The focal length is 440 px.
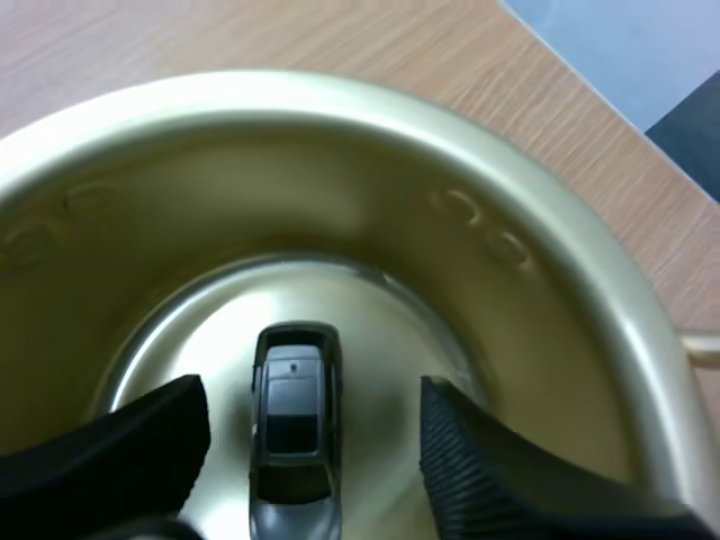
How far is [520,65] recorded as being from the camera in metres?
0.179

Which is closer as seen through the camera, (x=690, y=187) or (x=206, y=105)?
(x=206, y=105)

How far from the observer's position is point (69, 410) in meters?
0.128

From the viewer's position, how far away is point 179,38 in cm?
17.2

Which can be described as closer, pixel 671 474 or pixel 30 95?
pixel 671 474

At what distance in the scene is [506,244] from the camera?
9.8cm

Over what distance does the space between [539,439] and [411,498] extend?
0.149ft

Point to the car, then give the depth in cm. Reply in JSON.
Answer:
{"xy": [295, 444], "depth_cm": 11.4}

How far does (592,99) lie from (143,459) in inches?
7.81

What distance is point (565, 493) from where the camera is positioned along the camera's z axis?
6.1 cm

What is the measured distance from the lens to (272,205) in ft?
0.408

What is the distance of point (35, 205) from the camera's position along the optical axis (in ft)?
0.291

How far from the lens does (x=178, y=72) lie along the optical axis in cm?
16.9

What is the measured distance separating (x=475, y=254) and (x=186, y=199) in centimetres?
7.5

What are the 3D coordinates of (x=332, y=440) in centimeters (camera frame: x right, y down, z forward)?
(-0.8, 4.5, 11.7)

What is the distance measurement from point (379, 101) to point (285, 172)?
0.102 ft

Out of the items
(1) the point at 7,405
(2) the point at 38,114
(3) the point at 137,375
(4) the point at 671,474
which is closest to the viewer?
(4) the point at 671,474

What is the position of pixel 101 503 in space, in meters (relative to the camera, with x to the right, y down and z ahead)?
(-0.045, 0.040, 0.075)
